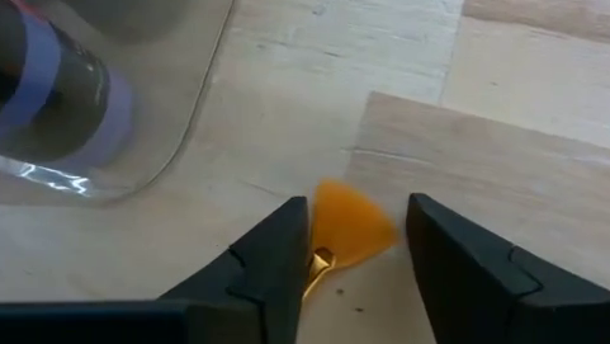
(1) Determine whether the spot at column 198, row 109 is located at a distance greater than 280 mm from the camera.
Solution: No.
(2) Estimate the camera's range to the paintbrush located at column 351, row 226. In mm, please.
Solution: 106 mm.
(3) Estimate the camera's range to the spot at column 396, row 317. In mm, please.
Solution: 102 mm.
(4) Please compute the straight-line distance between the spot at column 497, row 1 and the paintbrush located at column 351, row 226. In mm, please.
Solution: 75 mm.
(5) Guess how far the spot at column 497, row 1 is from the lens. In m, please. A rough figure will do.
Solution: 0.11 m.
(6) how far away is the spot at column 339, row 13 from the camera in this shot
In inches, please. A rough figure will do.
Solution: 5 in.
